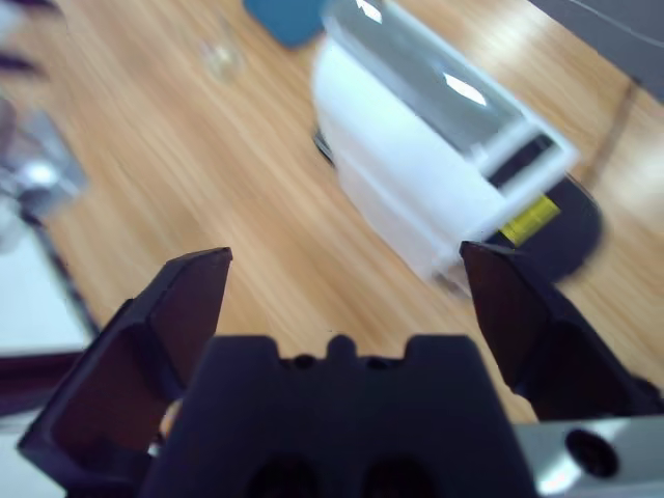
The camera is separated from pixel [149, 367] by 81 millimetres.
Between pixel [159, 360] and pixel [338, 226], the one that comes first in depth is pixel [159, 360].
The distance between the lens and pixel [619, 371] is 63 millimetres.
Pixel [185, 136] lies at a distance from pixel [550, 300] of about 538 millimetres.
The distance from the camera to pixel [185, 136] is 478 millimetres.
The real-world distance between pixel [619, 371] and pixel [564, 57] is approximately 564 millimetres.
